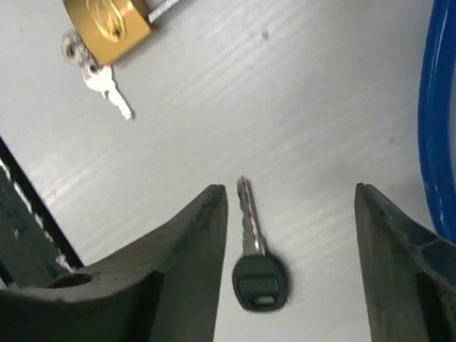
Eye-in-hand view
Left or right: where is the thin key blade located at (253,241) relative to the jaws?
Left.
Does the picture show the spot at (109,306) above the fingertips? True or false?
False.
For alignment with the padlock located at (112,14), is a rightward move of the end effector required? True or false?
False.
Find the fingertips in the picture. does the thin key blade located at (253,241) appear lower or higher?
Lower.
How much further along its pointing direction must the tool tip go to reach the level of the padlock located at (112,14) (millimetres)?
90 millimetres.
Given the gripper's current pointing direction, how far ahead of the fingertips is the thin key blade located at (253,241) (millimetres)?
18 millimetres.
